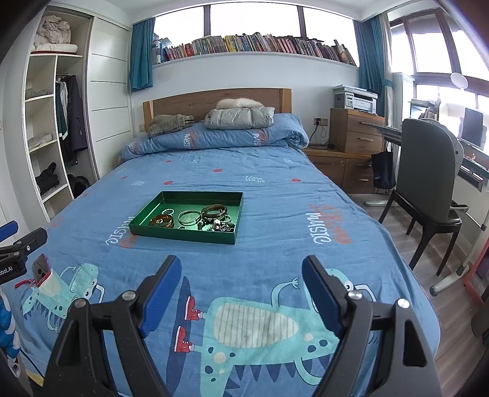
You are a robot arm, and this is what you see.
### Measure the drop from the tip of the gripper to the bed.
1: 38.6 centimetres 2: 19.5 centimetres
2

